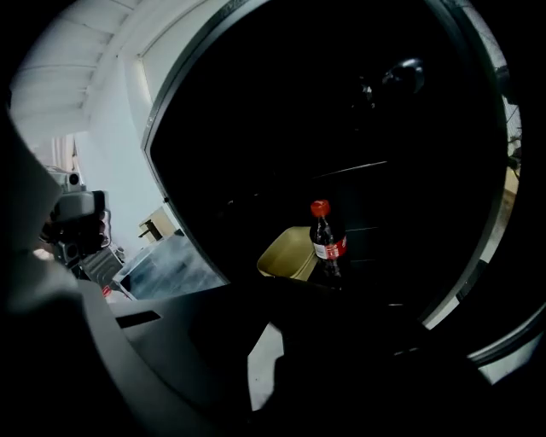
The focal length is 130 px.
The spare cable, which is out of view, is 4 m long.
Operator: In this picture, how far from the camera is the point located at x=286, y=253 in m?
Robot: 0.341 metres
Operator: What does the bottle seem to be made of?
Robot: It seems to be made of plastic.
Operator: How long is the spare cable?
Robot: The spare cable is 4 m long.
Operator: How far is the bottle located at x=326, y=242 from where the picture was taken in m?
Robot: 0.194 metres
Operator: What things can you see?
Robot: I can see a dark bottle with a red cap, a yellowish tray, a dark compartment, a white wall and some equipment on the left.
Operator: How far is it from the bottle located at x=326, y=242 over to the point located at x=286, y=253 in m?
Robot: 0.166 metres
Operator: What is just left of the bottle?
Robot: A yellowish tray
